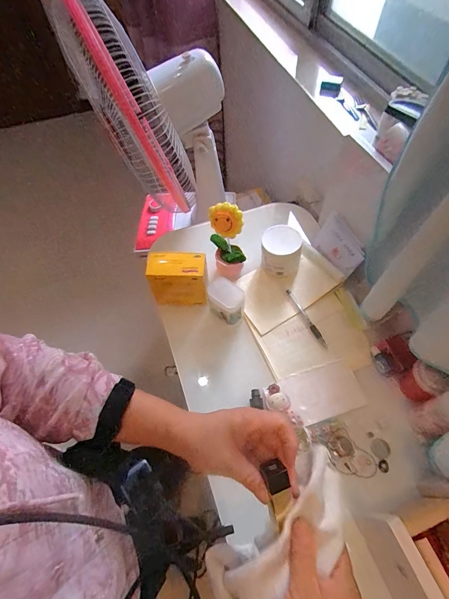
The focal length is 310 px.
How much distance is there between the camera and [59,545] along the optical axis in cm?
24.9

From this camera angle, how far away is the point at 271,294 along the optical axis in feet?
1.994

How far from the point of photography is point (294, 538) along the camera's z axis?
29.0cm

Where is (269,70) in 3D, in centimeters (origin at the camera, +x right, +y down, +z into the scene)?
(15.0, -76.9, 104.7)

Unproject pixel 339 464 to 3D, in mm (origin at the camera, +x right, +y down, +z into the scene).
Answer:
(172, 245, 464)

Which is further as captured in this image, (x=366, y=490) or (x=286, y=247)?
(x=286, y=247)

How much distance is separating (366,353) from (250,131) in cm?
107.8

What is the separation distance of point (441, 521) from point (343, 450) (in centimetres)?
13.1

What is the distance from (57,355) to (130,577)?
0.826ft

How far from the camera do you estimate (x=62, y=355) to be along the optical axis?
0.330 m

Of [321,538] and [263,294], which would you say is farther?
[263,294]

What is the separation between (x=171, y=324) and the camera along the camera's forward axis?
0.614 meters

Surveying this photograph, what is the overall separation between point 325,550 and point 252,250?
0.612m

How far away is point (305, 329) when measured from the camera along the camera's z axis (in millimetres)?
579

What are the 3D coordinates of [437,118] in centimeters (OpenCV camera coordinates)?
(21.0, -17.9, 30.8)

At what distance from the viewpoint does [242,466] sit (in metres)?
0.303

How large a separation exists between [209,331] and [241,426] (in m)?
0.298

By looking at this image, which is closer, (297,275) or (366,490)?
(366,490)

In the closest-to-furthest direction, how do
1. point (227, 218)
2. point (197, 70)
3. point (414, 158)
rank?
point (414, 158) < point (227, 218) < point (197, 70)

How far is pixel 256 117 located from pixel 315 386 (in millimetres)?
1104

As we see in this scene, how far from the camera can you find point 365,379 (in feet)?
1.739

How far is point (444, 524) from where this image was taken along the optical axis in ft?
1.241

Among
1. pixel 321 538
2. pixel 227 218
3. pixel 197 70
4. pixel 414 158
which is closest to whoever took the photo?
pixel 321 538
